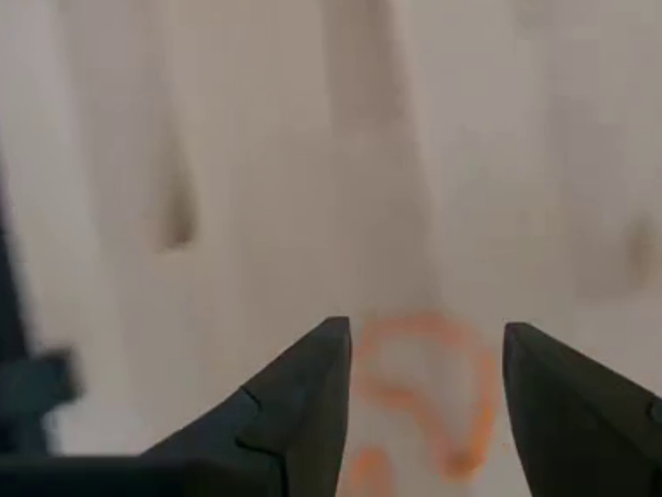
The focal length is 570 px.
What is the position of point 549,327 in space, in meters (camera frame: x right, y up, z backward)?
(0.078, -0.028, -0.195)

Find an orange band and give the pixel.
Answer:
(430, 388)

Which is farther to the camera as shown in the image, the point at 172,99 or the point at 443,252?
the point at 172,99

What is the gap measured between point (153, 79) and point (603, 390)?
0.212 metres

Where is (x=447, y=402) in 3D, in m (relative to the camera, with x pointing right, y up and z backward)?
(0.044, -0.058, -0.209)

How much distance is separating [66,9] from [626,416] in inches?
10.18

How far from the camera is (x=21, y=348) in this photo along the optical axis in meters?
0.265

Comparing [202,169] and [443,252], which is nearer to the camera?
[443,252]

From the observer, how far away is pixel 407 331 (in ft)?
0.693

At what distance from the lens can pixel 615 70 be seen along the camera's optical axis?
181 mm

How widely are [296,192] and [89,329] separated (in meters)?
0.112

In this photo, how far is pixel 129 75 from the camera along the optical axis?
23.7cm

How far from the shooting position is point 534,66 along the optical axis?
18.9 centimetres

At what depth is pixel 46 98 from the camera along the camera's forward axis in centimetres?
25.0

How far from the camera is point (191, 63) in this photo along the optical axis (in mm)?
228

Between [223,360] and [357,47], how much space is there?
0.441ft

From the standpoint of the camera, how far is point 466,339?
20.5 cm

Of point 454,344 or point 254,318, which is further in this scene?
point 254,318
